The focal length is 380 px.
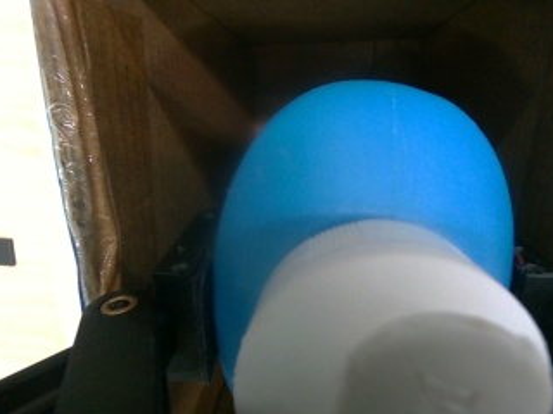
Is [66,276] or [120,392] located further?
[66,276]

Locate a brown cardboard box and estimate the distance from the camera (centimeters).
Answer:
(149,104), 8.2 centimeters

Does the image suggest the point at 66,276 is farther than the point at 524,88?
Yes

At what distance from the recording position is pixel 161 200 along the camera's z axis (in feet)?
0.29

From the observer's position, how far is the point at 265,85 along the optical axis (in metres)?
0.22

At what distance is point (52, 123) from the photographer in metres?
0.07

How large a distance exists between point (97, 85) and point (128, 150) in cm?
1.3

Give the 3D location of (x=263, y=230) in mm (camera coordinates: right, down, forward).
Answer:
(-2, 4, 66)

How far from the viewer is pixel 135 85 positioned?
0.08 meters

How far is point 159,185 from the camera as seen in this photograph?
8.6 centimetres

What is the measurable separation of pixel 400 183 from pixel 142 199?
51 millimetres

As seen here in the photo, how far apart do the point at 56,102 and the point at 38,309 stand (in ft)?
0.96

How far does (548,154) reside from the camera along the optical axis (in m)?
0.08

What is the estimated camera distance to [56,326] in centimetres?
30.0

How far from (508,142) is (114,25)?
91 mm

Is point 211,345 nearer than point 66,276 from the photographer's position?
Yes

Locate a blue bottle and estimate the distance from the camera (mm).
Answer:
[367, 181], 61 mm

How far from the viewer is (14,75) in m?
0.26

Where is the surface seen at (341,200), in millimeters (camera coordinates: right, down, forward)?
(11, -1, 61)
